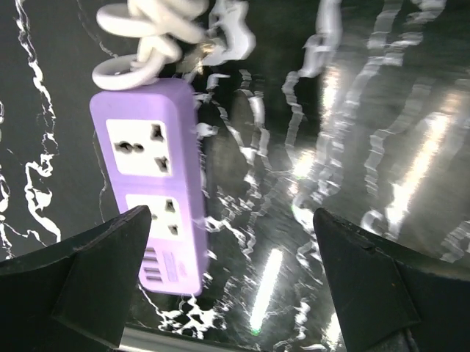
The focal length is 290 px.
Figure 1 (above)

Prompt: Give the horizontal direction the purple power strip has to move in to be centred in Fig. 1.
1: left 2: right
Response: 2

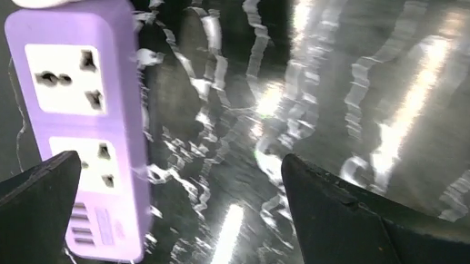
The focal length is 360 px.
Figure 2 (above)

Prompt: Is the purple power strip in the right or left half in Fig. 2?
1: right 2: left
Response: 2

